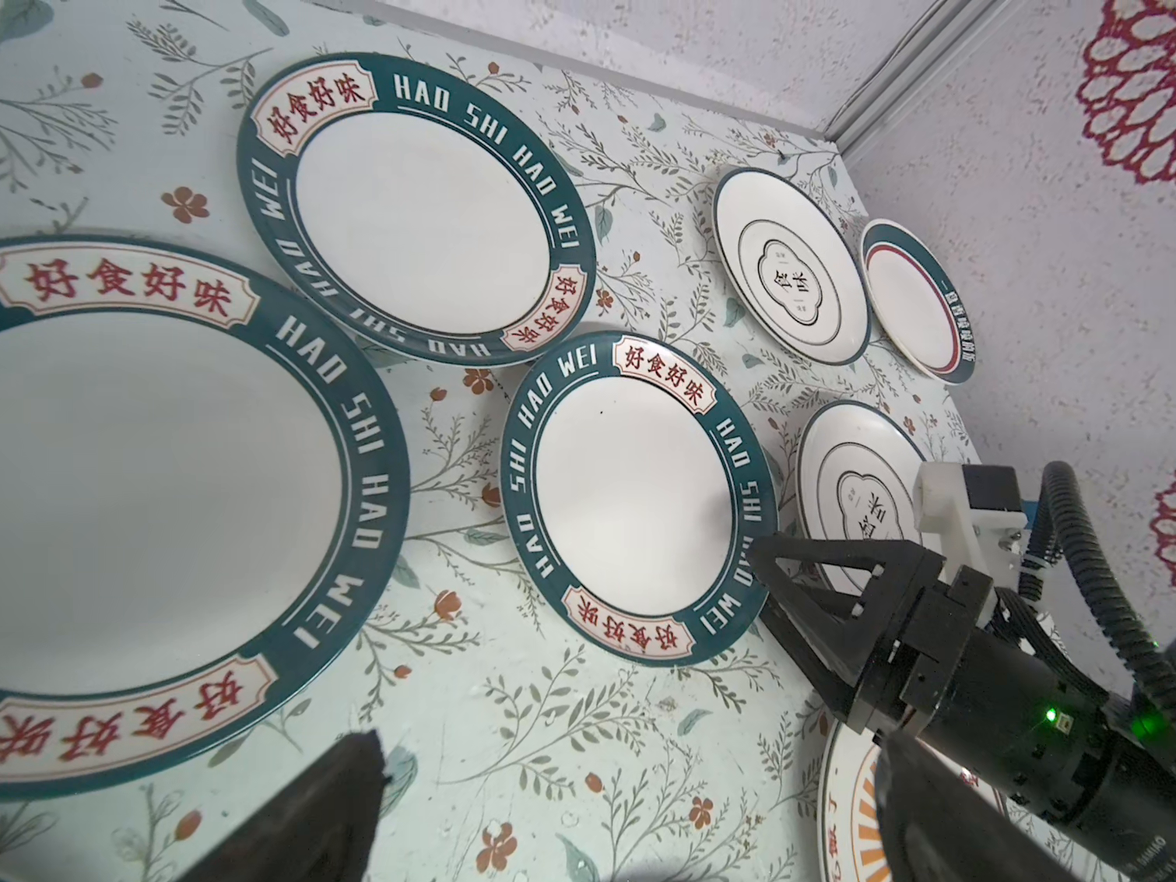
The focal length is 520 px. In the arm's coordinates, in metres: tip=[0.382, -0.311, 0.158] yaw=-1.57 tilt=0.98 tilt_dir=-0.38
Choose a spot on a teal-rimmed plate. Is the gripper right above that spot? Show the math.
Teal-rimmed plate: at (637, 484)
Where the gripper would land: (440, 734)
Offset right in the picture ≈ 0.095 m
Offset up in the picture ≈ 0.121 m
Picture right, in the arm's axes = (cos(yaw), sin(yaw)) = (cos(-1.57), sin(-1.57)) = (0.001, -1.000)
Picture up, in the arm's axes = (-sin(yaw), cos(yaw)) = (1.000, 0.001)
Move = offset right × picture right + offset up × picture up = 0.095 × (0.001, -1.000) + 0.121 × (1.000, 0.001) = (0.121, -0.095) m
New position = tip + move = (0.382, -0.311) + (0.121, -0.095) = (0.503, -0.406) m
Length of the move = √(0.121² + (-0.095)²) = 0.154 m
Lined up (within 0.02 m)? 0.154 ≥ 0.02, so no
